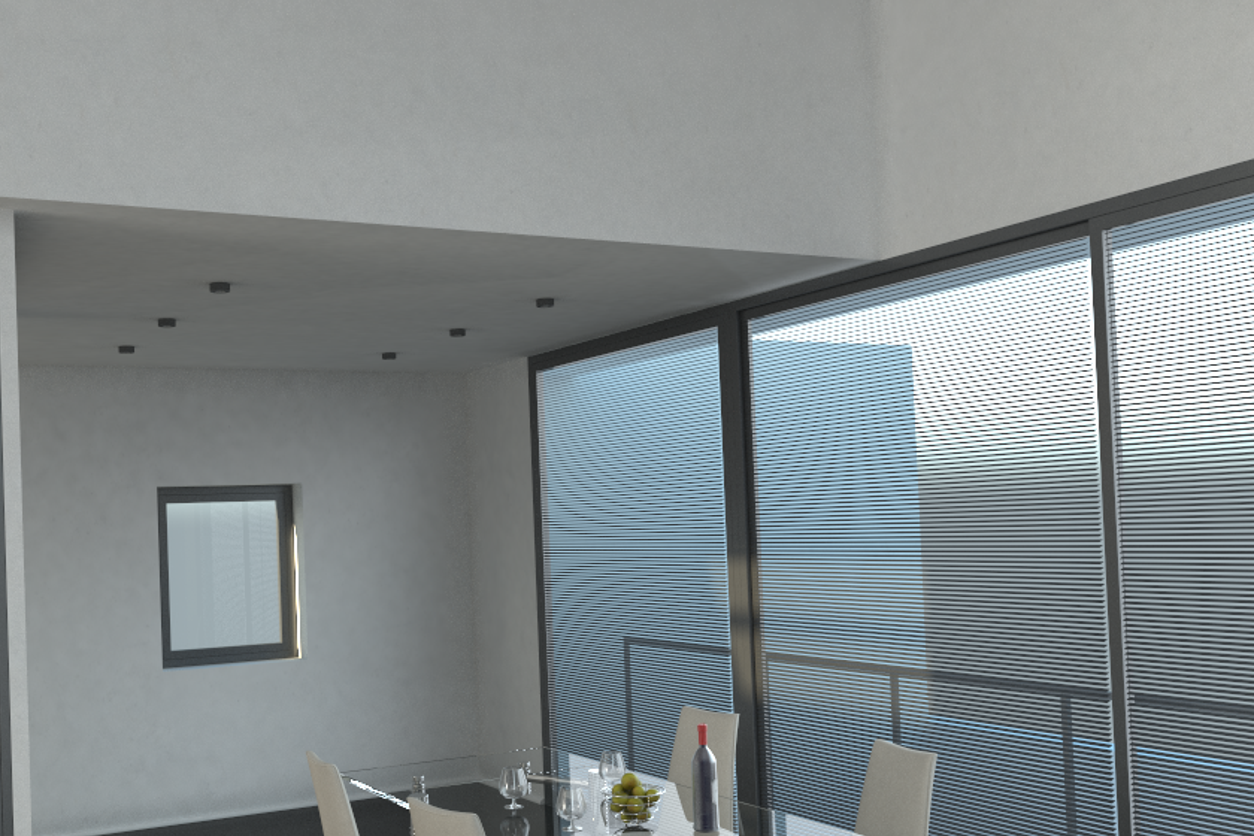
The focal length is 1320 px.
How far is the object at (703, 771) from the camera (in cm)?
408.1
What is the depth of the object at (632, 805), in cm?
419.1
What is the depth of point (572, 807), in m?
4.111
